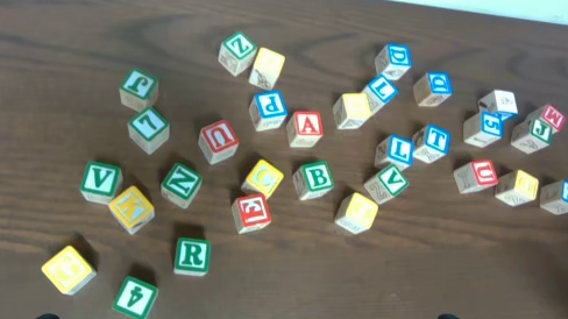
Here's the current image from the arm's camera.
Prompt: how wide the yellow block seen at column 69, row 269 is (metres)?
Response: Around 0.032 metres

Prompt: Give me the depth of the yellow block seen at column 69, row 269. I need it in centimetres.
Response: Around 31.9 centimetres

